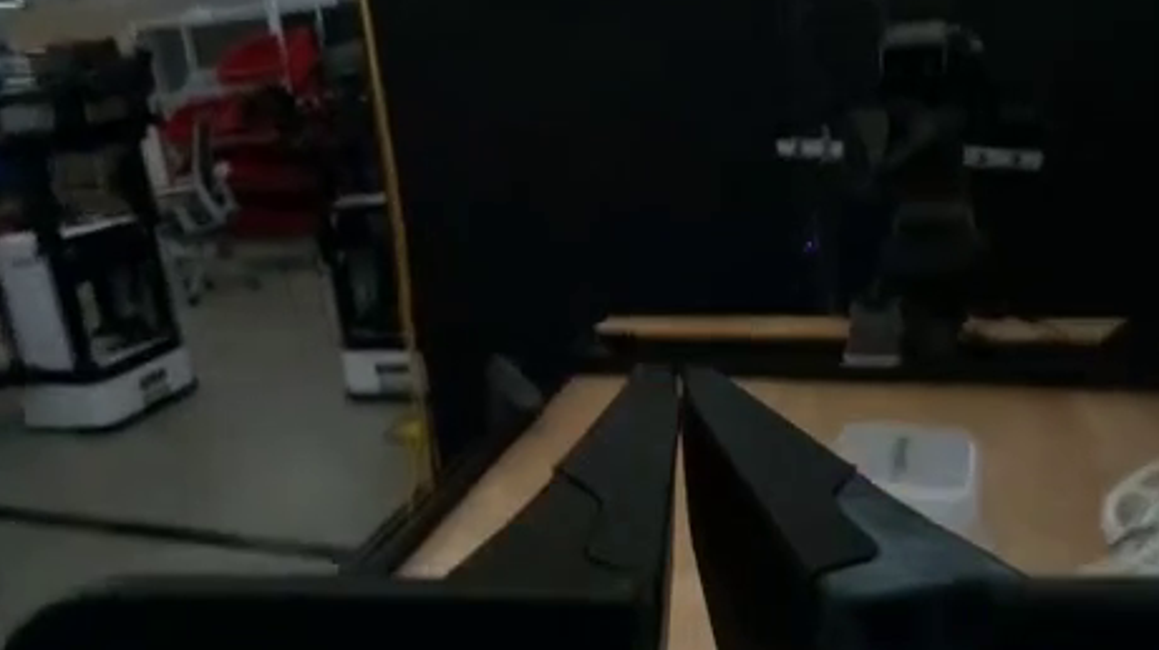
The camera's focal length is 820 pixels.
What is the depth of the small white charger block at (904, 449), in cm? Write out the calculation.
True size ~ 6.3 cm
Opposite edges: (861, 423), (979, 494)
Size in pixels = sqrt((979 - 861)**2 + (494 - 423)**2) = 138 px
Distance = focal length * true size / size in pixels = 820 * 6.3 / 138 = 37.4 cm
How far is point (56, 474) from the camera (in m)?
2.67
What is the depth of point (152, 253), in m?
3.14
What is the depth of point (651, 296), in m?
1.44
